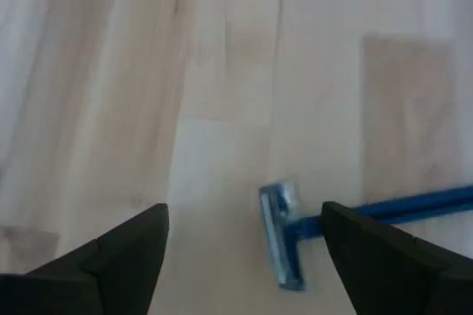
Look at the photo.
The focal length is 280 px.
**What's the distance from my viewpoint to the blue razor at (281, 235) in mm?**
121 mm.

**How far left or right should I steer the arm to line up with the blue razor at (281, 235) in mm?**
Right: 15 mm.

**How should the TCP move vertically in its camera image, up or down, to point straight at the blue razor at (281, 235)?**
Down.

